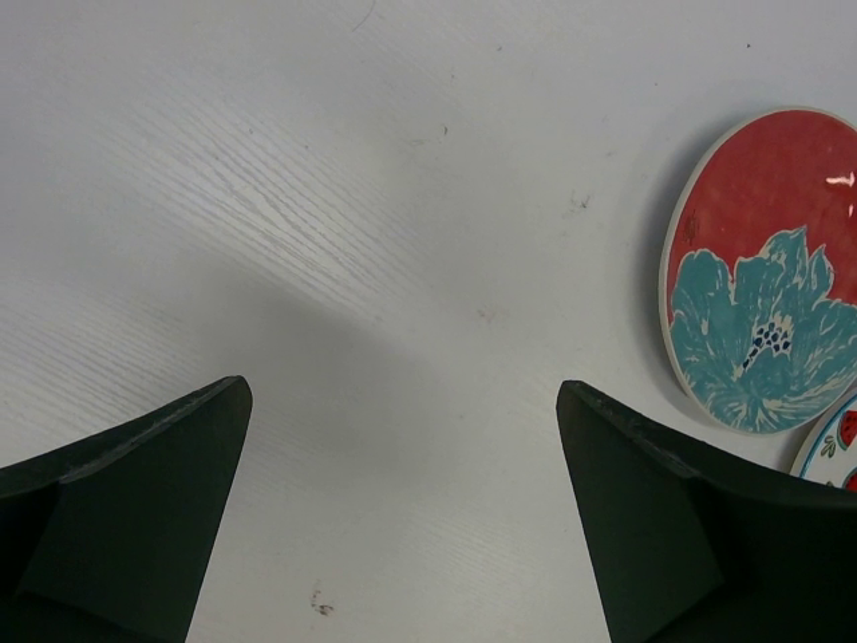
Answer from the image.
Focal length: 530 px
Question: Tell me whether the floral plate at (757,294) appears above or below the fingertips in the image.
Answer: above

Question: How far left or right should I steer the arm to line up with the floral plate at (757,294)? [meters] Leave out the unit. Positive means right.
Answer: 0.232

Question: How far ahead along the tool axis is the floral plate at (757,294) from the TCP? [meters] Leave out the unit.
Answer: 0.163

